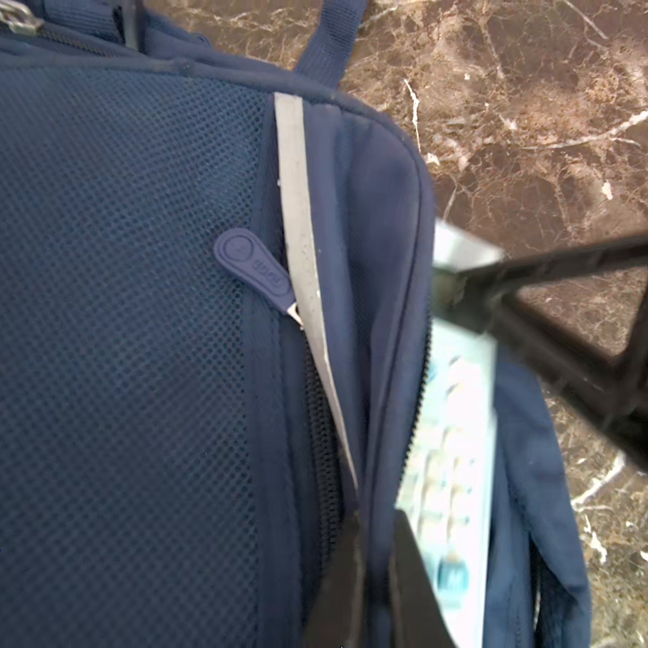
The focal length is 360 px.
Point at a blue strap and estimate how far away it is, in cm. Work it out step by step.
Pixel: (328, 52)
Edges: (316, 30), (353, 45)
Apparent size = sqrt((353 - 316)**2 + (45 - 30)**2) = 40 px
Real size ~ 2.1 cm
Depth = focal length * real size / apparent size = 360 * 2.1 / 40 = 18.9 cm
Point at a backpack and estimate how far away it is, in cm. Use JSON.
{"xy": [108, 372], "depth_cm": 9.6}
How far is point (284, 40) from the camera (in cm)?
19.6
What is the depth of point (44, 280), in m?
0.096
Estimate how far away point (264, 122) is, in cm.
12.2
